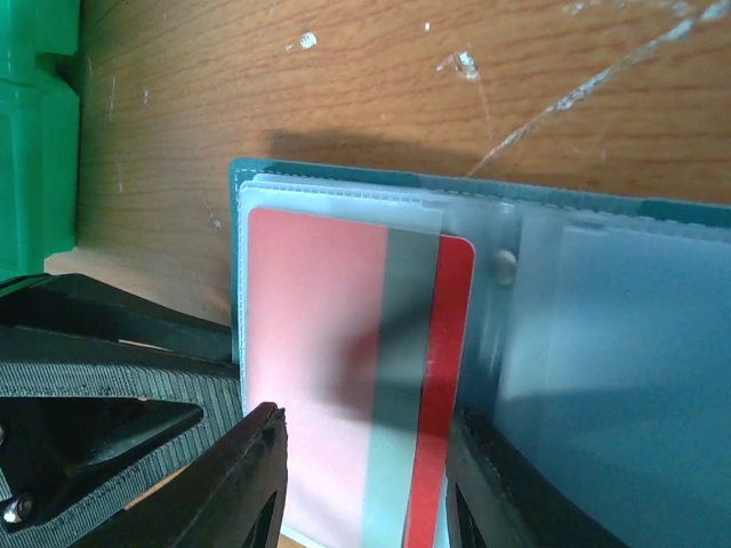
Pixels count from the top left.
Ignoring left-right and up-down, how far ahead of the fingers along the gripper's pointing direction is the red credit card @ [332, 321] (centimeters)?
1.3 cm
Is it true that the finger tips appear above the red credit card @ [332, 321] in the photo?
no
